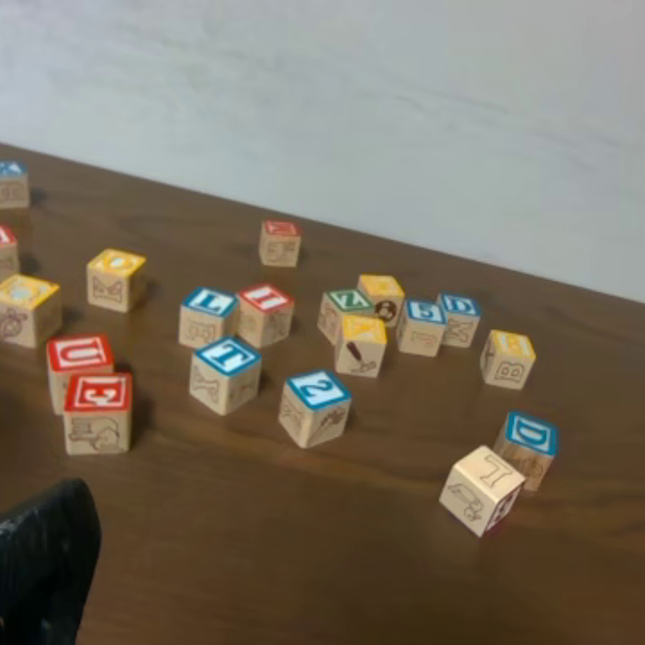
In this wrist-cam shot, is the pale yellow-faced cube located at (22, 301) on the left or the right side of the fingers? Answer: left
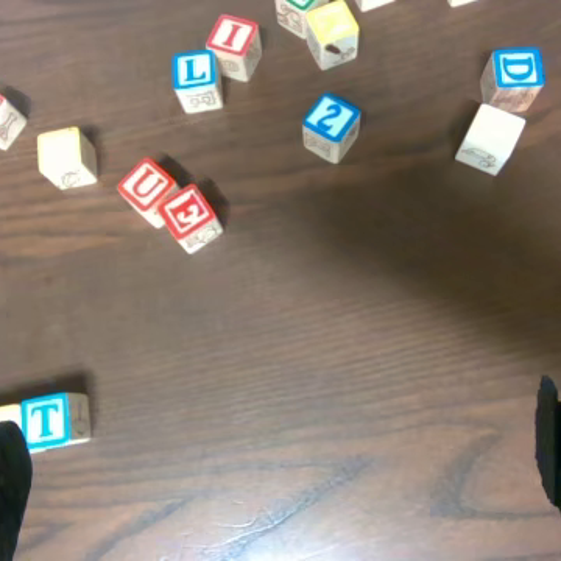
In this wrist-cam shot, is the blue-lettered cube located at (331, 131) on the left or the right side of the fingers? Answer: right
